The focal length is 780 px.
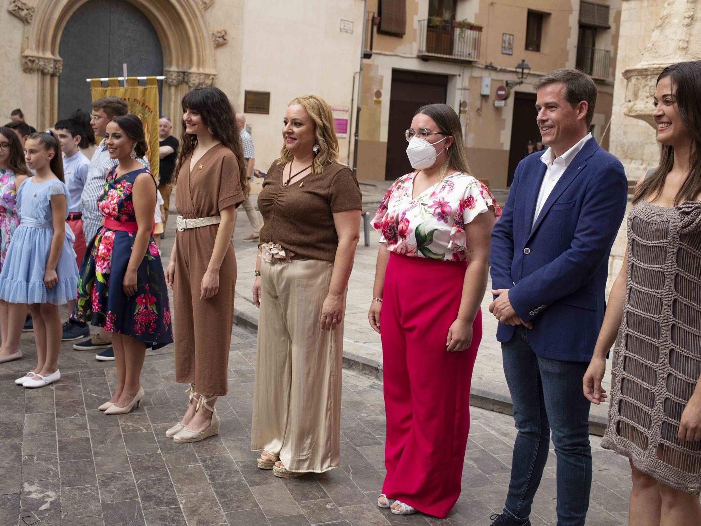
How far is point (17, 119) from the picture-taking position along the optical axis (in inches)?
550

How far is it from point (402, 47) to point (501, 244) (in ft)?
79.1

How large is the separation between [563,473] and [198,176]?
2531mm

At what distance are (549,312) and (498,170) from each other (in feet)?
87.3

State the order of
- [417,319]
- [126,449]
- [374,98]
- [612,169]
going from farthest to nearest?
[374,98] > [126,449] > [417,319] > [612,169]

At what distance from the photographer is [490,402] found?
17.7 ft

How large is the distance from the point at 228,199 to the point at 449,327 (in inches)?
61.8

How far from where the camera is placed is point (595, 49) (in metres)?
30.6

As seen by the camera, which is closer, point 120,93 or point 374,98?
point 120,93

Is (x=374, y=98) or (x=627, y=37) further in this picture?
(x=374, y=98)

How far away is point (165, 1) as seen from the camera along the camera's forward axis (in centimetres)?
1797

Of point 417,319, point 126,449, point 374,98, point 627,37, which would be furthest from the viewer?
point 374,98

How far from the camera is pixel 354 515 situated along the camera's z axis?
3729 millimetres

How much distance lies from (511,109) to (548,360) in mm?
26858

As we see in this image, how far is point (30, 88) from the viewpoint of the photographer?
1623cm

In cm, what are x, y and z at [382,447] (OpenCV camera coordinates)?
(19, 109, 462)

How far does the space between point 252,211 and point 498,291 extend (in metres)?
9.48

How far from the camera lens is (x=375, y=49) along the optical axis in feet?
84.9

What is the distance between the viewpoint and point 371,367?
608 centimetres

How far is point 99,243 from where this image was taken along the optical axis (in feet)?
16.5

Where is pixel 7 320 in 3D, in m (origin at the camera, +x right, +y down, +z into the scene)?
(-2.65, 0.44, 6.00)

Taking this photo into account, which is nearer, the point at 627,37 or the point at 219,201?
the point at 219,201

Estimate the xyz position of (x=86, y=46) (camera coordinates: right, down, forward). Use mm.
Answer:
(-5945, -4879, 17518)
